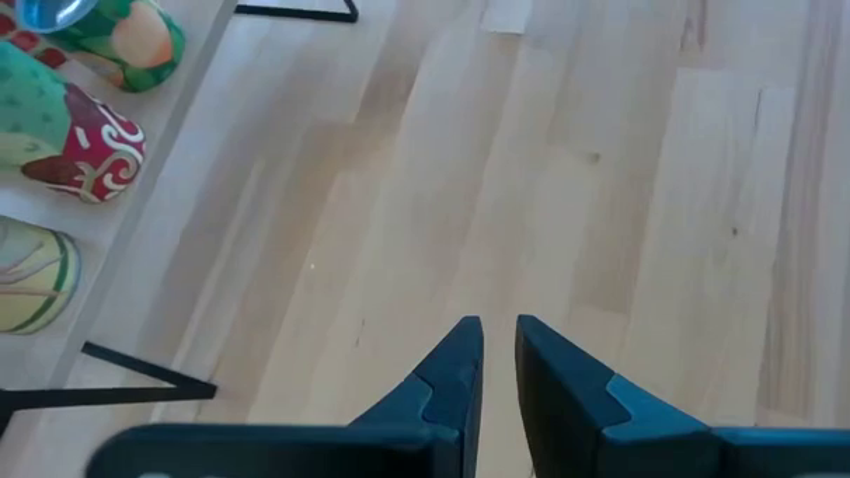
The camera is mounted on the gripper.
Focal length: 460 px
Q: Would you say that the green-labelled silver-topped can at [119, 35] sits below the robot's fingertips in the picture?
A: No.
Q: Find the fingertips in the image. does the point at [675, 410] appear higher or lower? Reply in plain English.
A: In the image, the point at [675, 410] appears lower than the fingertips.
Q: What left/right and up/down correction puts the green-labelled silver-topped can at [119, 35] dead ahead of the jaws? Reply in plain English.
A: The end effector points straight at the green-labelled silver-topped can at [119, 35] after shifting 21.5 centimeters to the left and 8.9 centimeters up.
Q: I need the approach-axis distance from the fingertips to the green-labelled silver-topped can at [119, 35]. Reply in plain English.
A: Ignoring sideways offset, the green-labelled silver-topped can at [119, 35] is ahead of the fingertips along the approach axis by 20.7 centimeters.
